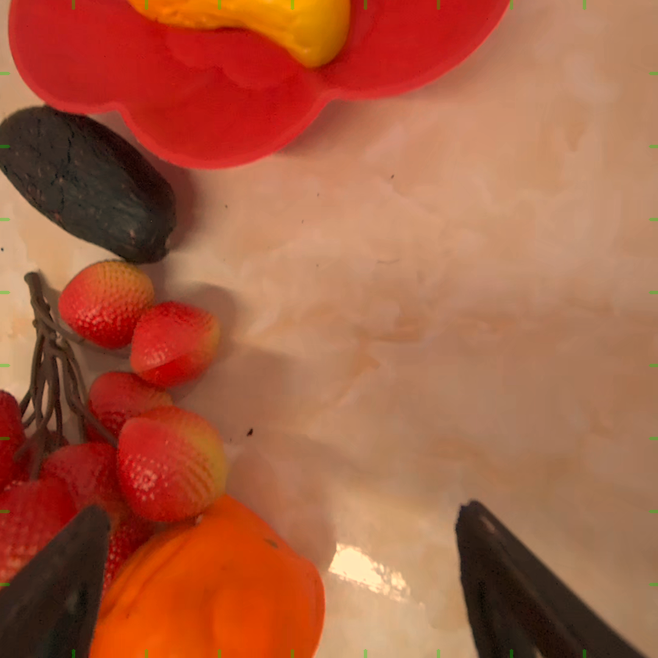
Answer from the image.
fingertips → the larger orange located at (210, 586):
50 millimeters
